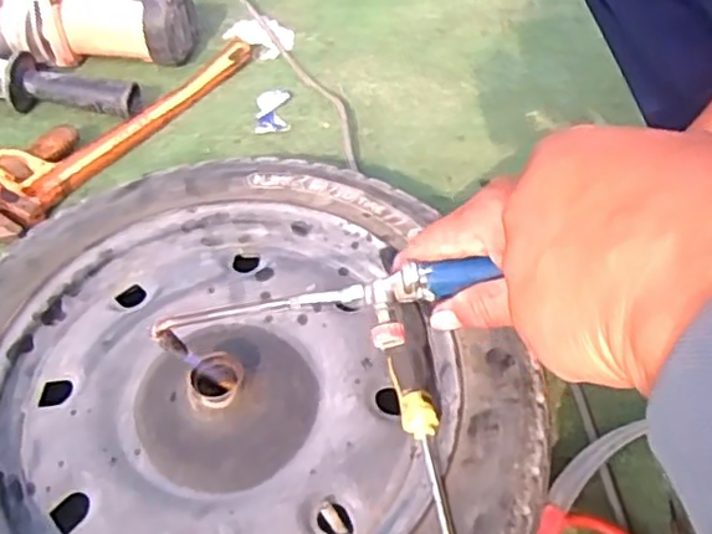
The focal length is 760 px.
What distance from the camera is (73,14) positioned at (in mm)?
820

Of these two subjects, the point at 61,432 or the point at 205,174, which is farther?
the point at 205,174

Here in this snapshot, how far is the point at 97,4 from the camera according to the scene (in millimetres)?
834

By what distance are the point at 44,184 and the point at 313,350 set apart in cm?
33.0

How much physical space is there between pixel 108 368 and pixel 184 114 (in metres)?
0.362

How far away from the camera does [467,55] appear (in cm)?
87.7

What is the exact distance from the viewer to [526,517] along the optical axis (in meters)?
0.459

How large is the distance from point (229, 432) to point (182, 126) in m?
0.402

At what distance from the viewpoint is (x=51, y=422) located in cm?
52.7

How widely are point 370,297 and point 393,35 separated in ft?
1.870

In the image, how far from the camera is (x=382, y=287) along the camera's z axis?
1.420 ft

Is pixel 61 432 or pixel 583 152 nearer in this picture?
pixel 583 152

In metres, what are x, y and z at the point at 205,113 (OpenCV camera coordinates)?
(-0.162, -0.165, 0.823)

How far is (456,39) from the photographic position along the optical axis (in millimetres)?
896

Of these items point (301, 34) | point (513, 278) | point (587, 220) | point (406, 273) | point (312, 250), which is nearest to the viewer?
point (587, 220)

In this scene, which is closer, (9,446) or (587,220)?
(587,220)

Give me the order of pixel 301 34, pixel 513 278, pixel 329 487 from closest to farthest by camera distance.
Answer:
1. pixel 513 278
2. pixel 329 487
3. pixel 301 34

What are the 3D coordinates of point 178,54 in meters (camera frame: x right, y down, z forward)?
(-0.202, -0.242, 0.869)

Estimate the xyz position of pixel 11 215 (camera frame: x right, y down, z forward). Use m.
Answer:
(-0.308, -0.046, 0.684)

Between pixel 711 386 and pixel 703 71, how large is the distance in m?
0.344

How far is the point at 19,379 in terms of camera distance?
21.57 inches

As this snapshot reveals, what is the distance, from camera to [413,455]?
50.8cm

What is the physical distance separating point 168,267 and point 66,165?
0.191m
